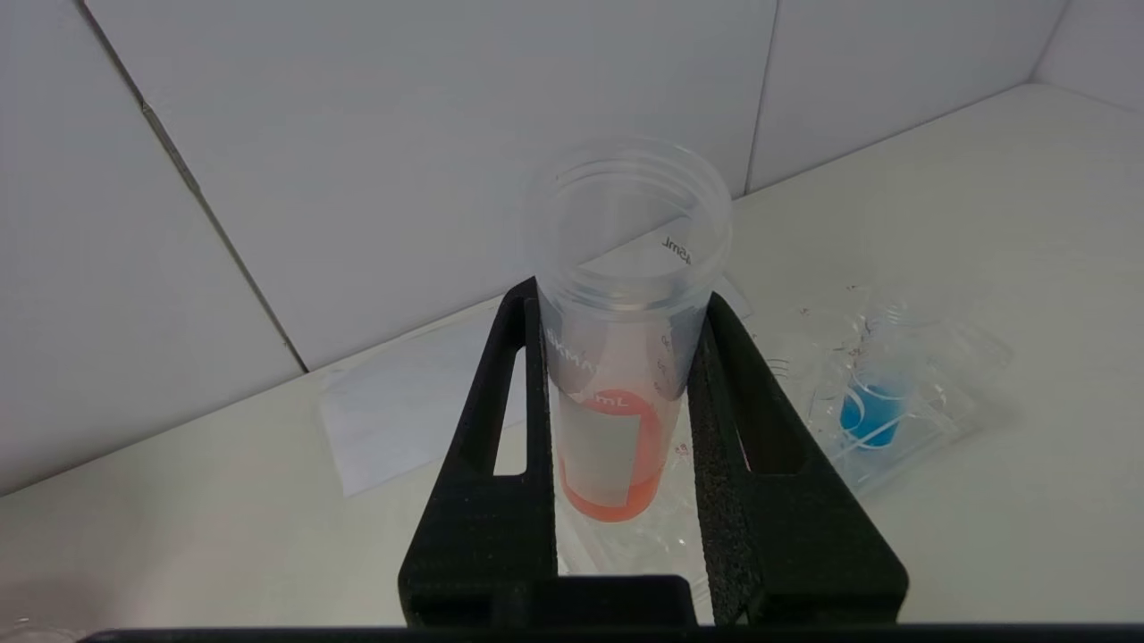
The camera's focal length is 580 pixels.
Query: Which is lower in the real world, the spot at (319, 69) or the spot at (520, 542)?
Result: It's the spot at (319, 69).
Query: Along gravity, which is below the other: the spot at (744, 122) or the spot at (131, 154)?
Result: It's the spot at (744, 122).
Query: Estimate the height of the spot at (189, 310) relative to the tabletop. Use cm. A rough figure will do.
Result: Its height is 8 cm.
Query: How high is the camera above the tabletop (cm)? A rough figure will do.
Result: The camera is at 31 cm.
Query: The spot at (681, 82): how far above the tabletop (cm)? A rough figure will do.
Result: Its height is 12 cm.
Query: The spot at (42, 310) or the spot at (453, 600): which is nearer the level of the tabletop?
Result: It's the spot at (42, 310).
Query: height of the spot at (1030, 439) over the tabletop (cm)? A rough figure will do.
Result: Its height is 0 cm.
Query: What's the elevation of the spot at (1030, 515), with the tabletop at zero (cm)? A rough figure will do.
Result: It's 0 cm up.
